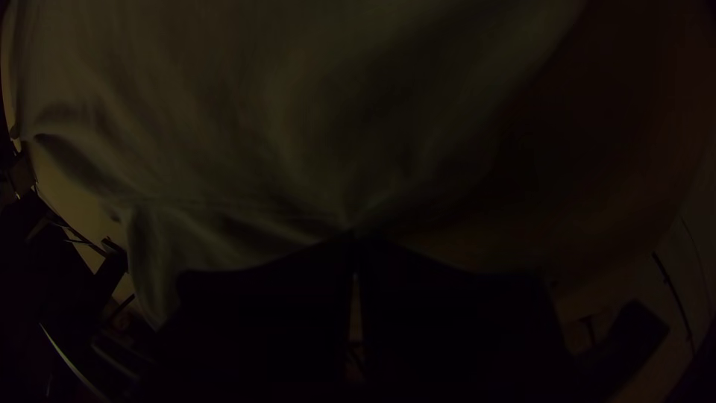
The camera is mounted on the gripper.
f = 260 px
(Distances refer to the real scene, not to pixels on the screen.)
What's the straight distance from the spot at column 517, row 163 over to the spot at column 199, row 113? No need to be exact. 11 centimeters
What's the straight distance from the spot at column 249, row 21 over to the shirt located at column 261, row 111? No need to be exact. 3 centimeters
What's the straight distance from the spot at column 416, row 218 over to the spot at column 527, row 45? No need to be exact. 7 centimeters
What's the straight distance from the spot at column 285, row 55 over to the spot at column 553, row 183? No need to be exact. 11 centimeters
The shirt located at column 261, row 111 — depth? No need to be exact. 7 centimeters
I'm trying to figure out if the spot at column 249, row 21 or the spot at column 553, row 183 is closer to the camera. Which? the spot at column 249, row 21
